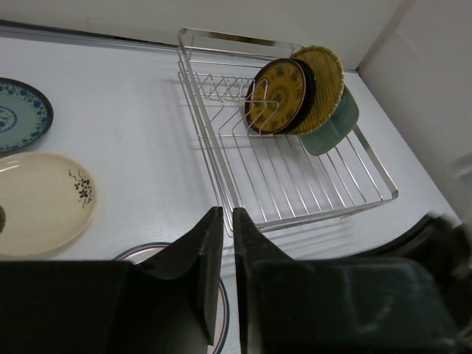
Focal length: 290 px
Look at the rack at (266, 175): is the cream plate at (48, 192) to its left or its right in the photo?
Left.
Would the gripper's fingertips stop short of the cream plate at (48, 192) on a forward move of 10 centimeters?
Yes.
